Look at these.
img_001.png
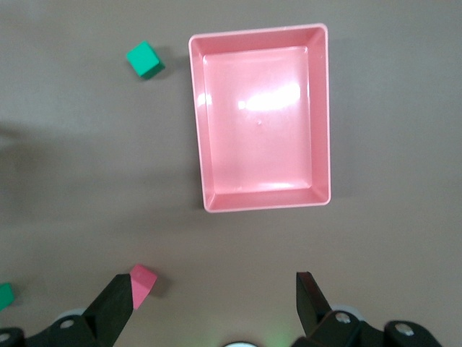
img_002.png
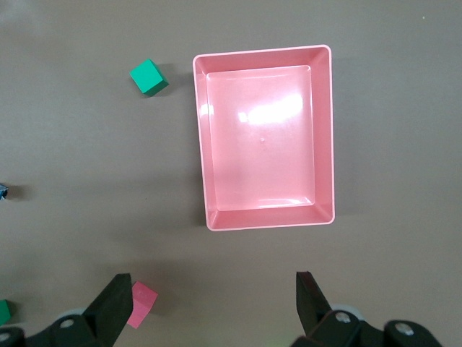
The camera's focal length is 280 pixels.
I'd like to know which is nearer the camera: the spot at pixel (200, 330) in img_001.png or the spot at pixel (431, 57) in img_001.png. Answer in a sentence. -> Checking the spot at pixel (200, 330) in img_001.png against the spot at pixel (431, 57) in img_001.png, the one with less depth is the spot at pixel (431, 57) in img_001.png.
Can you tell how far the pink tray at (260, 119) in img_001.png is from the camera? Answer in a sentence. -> The pink tray at (260, 119) in img_001.png has a depth from the camera of 60.0 cm.
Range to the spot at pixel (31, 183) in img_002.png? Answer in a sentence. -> The picture puts the spot at pixel (31, 183) in img_002.png at a depth of 63.1 cm.
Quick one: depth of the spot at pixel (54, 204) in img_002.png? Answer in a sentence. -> Relative to the camera, the spot at pixel (54, 204) in img_002.png sits at a depth of 63.8 cm.
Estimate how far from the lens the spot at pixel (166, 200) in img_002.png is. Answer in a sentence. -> From where the picture was taken, the spot at pixel (166, 200) in img_002.png is about 62.8 cm away.
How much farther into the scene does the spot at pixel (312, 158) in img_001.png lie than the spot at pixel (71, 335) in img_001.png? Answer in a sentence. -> The spot at pixel (312, 158) in img_001.png is farther from the camera than the spot at pixel (71, 335) in img_001.png by 50.7 cm.
